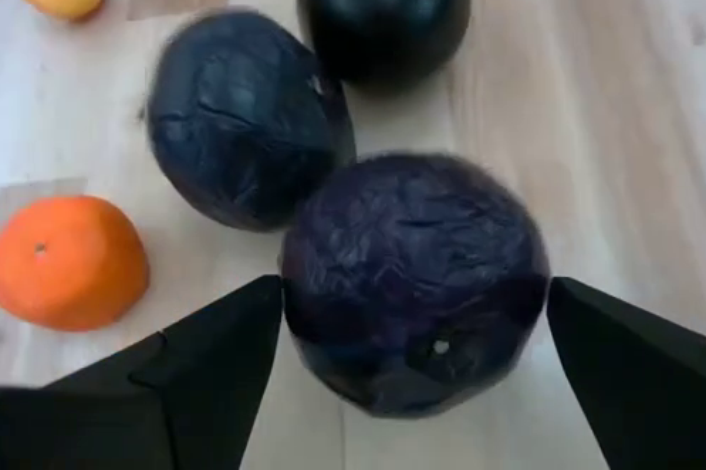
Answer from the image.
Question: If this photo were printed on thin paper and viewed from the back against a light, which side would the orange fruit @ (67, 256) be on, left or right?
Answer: right

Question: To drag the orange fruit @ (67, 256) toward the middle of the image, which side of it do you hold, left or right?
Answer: right

